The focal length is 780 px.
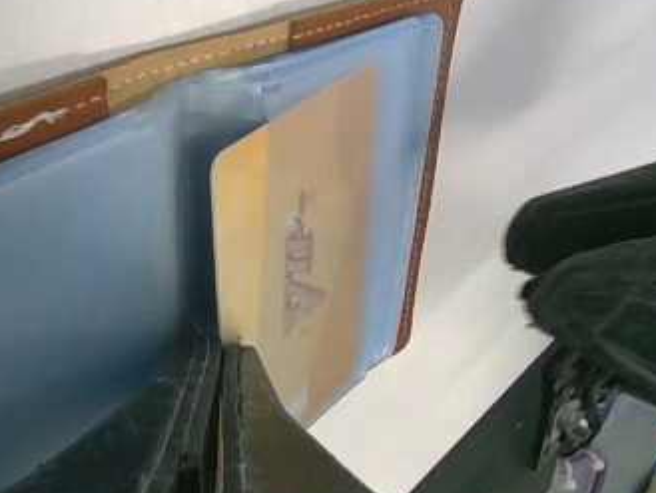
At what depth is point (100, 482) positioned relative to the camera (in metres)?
0.077

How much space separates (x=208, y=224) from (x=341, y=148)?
3.7 cm

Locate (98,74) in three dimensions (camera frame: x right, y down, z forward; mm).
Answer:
(-35, -26, 116)

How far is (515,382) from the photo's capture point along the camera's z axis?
34.8 centimetres

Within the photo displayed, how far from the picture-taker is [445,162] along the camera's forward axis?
0.222 metres

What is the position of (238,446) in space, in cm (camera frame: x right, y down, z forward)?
(-1.1, 2.3, 9.0)

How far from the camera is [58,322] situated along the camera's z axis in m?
0.117

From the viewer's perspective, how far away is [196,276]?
5.54 inches

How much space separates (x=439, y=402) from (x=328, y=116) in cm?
16.1

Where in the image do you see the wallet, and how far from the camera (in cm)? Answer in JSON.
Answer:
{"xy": [0, 300], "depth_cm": 10.7}

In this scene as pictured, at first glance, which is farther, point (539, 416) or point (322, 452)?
point (539, 416)

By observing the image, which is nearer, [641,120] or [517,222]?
[517,222]

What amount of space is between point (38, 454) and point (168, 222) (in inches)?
1.73

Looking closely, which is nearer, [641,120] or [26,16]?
[26,16]

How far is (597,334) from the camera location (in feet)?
0.458

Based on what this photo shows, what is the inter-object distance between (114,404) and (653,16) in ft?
0.886

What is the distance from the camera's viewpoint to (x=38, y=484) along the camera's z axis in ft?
0.248

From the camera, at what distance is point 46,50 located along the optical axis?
11.0 centimetres
